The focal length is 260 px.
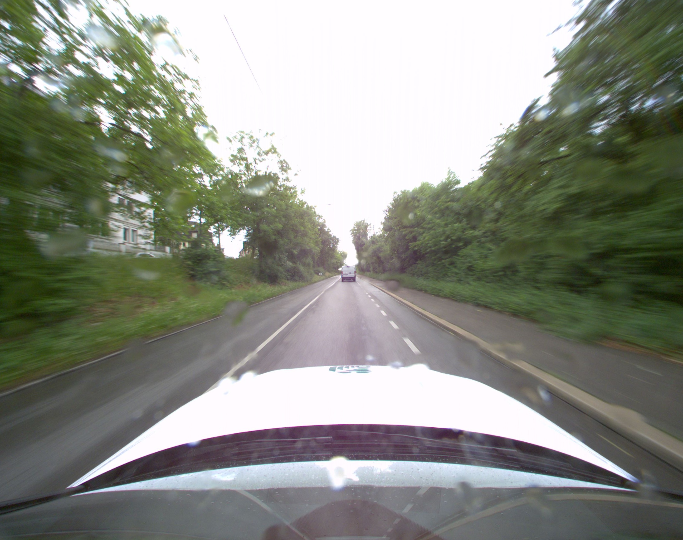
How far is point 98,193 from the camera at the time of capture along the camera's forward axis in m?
6.46

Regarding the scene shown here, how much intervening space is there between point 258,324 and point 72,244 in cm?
454

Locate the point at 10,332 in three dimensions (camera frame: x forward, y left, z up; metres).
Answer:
(5.22, 6.85, -1.28)

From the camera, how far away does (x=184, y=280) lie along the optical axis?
14.1m

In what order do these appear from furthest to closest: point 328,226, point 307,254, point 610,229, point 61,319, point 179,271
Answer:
point 328,226 → point 307,254 → point 179,271 → point 61,319 → point 610,229

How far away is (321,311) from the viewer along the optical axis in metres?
9.60

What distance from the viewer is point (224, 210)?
19242 millimetres

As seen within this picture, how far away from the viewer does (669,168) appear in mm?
3966

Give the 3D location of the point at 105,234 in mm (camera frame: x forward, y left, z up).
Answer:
(6414, 6055, 832)

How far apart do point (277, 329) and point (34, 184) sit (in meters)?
5.69

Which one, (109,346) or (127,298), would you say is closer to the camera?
(109,346)

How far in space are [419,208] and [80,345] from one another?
14733mm

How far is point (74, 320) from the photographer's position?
5.85m

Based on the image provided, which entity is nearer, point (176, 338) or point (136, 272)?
point (176, 338)

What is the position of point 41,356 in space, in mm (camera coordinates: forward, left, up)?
(4673, 5571, -1577)

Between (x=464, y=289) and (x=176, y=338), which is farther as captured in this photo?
(x=464, y=289)

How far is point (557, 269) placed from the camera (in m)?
6.22

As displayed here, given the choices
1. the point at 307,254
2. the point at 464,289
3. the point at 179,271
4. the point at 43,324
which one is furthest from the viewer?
the point at 307,254

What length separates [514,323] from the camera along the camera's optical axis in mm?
5879

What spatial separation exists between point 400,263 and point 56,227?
21021 mm

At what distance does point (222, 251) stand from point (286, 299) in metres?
6.37

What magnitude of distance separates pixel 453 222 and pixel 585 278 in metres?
7.45

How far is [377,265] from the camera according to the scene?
3941 centimetres
